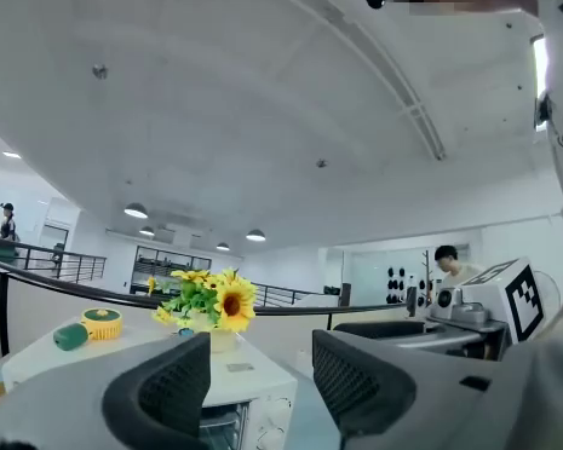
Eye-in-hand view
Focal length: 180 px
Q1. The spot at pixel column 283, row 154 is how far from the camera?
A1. About 338.6 cm.

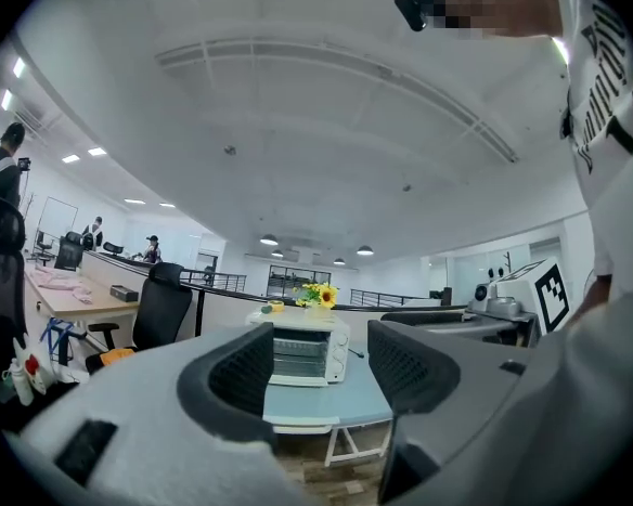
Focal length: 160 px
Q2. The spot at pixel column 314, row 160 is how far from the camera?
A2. About 295.1 cm.

